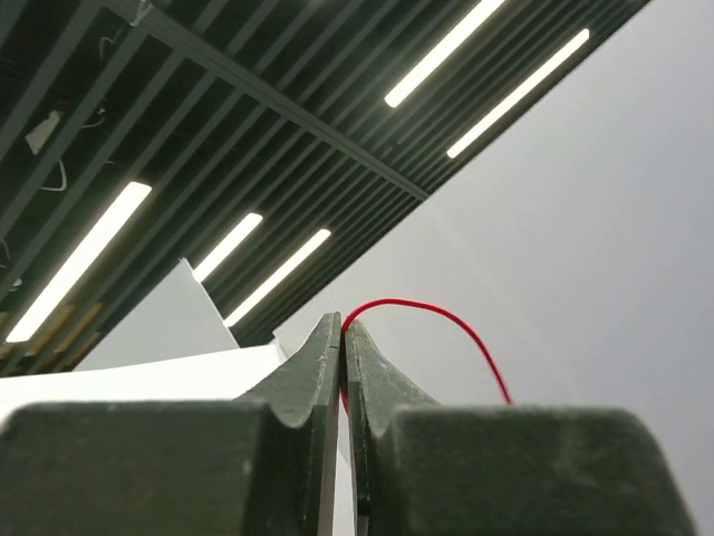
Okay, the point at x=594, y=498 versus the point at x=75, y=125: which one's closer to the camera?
It looks like the point at x=594, y=498 is nearer.
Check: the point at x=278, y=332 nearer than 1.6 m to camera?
yes
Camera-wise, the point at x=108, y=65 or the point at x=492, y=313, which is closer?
I'd say the point at x=492, y=313.
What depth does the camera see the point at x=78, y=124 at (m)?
Maybe 1.50 m.
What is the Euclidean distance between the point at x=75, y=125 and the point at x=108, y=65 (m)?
It's about 0.25 m.
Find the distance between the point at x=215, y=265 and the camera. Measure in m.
Depth: 2.61 m.
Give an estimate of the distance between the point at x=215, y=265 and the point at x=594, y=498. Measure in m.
Around 2.71 m, point to point.
